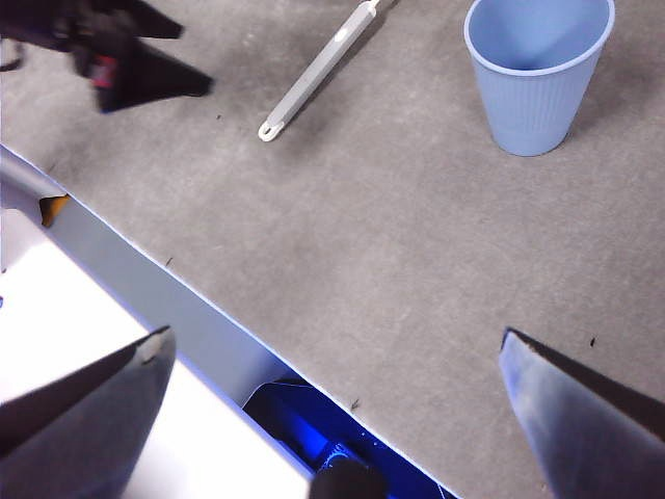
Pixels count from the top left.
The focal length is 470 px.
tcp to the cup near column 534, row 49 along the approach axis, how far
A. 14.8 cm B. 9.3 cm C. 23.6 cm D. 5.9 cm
C.
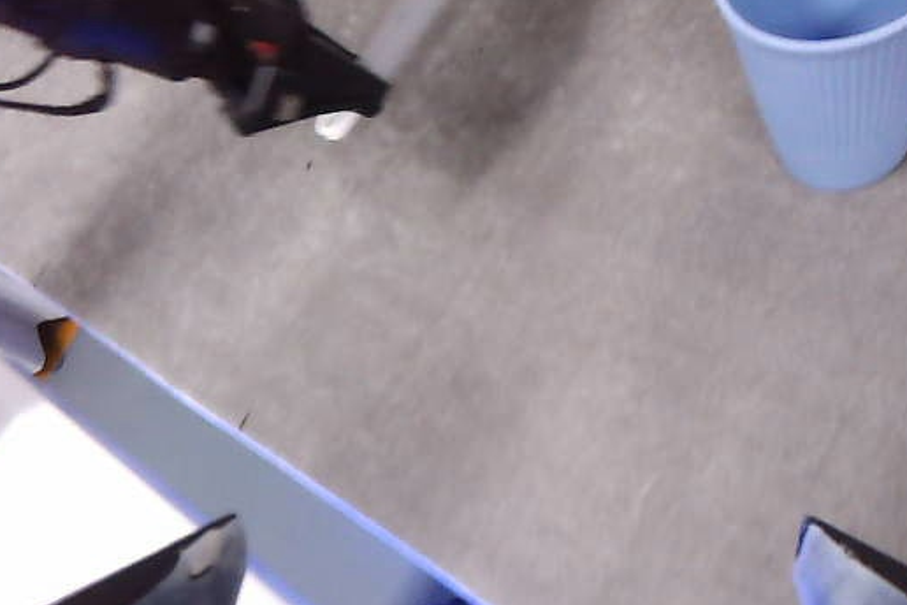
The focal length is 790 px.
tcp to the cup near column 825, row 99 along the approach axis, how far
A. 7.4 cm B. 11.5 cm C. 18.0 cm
C.
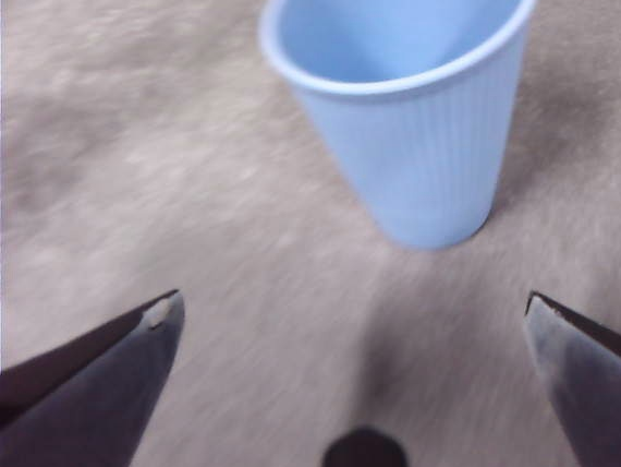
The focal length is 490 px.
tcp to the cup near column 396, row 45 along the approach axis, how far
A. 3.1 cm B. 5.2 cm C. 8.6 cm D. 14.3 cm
C.
